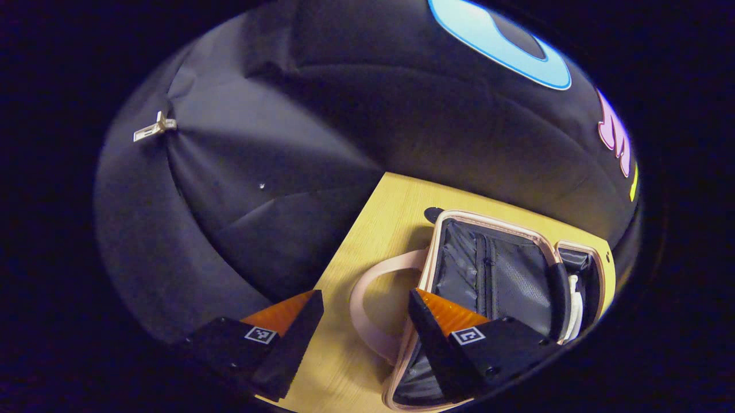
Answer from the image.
Quick one: depth of the table located at (396, 201) in millimetres?
368
What's the distance from my viewpoint to the spot at pixel (413, 110) in millimetres?
254
what is distance of the spot at pixel (328, 92) to the camera
Measure in millimetres.
254
I'd like to know the distance between the table located at (396, 201) and the spot at pixel (413, 110). Measure in millimetres.
201
Depth check: is the spot at pixel (333, 277) in front of the spot at pixel (278, 215) from the camera's point of view? True or false?
true
Which is the more faraway one, the spot at pixel (220, 214) or the spot at pixel (214, 163)?
spot at pixel (220, 214)
Measure the straight-line distance from the spot at pixel (328, 92) to the spot at pixel (214, 163). Measure in millimetres.
279
